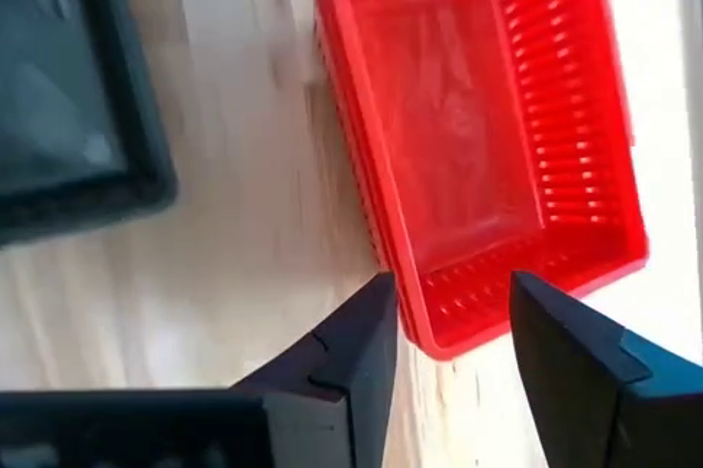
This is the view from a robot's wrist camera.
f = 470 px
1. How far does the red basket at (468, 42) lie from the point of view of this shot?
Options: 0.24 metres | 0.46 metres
0.24 metres
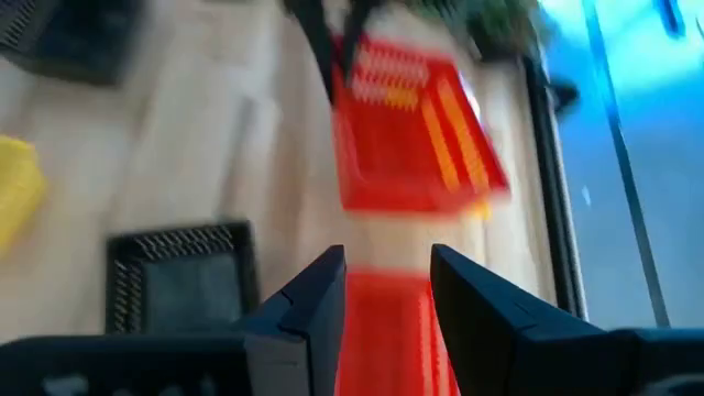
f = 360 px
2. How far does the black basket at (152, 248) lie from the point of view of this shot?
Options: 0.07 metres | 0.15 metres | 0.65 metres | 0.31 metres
0.31 metres
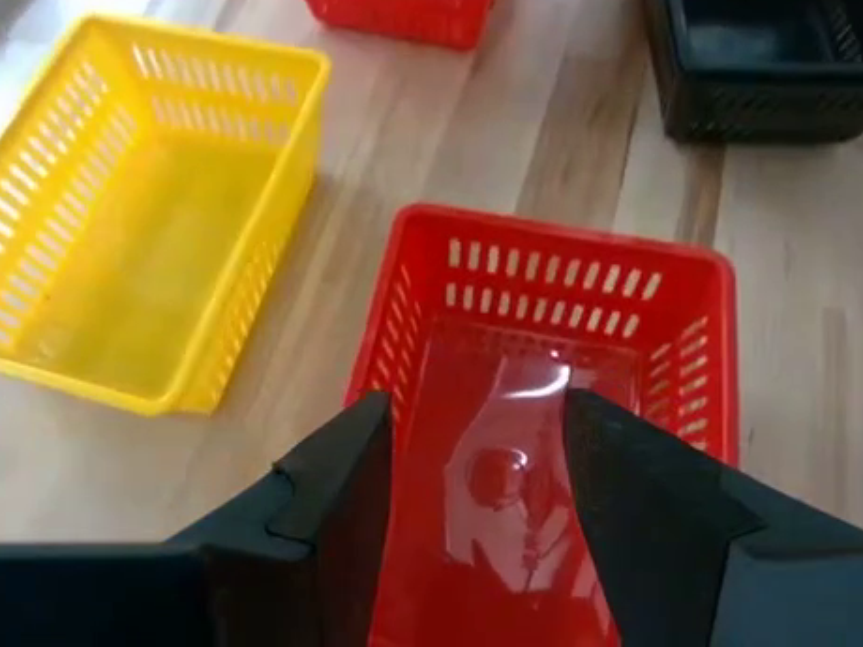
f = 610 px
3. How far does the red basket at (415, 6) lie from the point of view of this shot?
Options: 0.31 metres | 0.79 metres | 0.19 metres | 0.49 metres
0.31 metres
